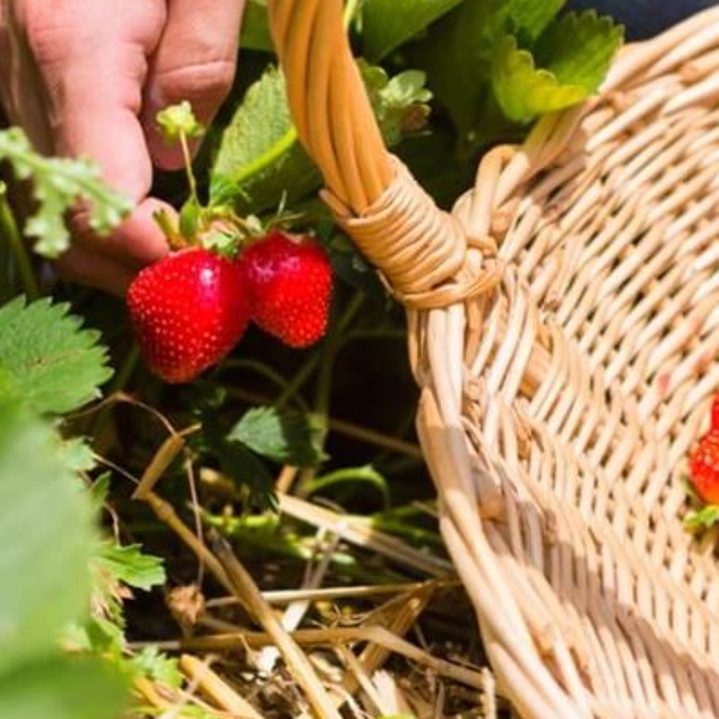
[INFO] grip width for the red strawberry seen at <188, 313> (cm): 2.9
